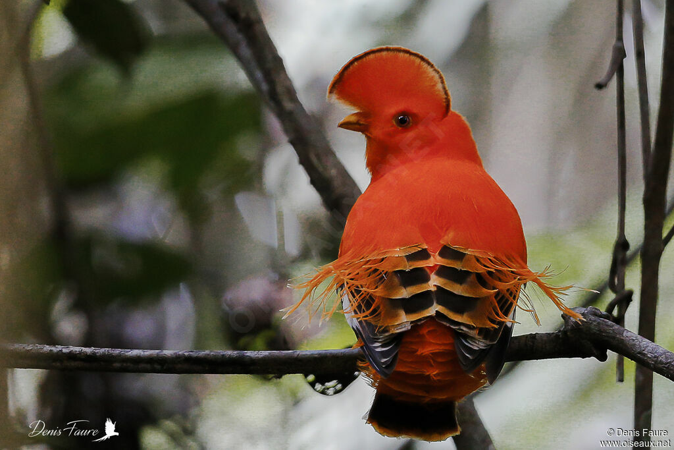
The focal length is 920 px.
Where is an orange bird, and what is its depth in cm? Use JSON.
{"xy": [424, 249], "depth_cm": 56.3}
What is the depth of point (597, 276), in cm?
73.7
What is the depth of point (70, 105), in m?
0.837
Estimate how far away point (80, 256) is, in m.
0.831
